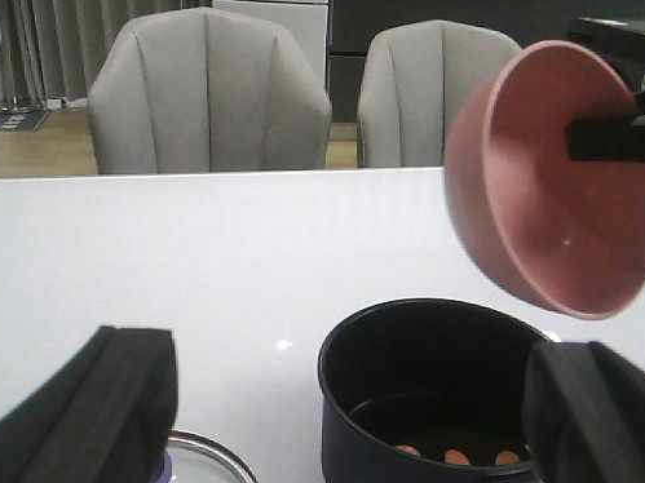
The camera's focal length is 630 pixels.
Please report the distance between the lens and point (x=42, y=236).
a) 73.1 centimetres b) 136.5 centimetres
a
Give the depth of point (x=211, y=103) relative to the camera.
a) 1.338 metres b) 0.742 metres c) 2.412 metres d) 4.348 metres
a
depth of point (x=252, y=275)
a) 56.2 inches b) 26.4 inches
b
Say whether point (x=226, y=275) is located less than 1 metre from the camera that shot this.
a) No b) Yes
b
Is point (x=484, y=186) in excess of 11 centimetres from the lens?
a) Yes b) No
a
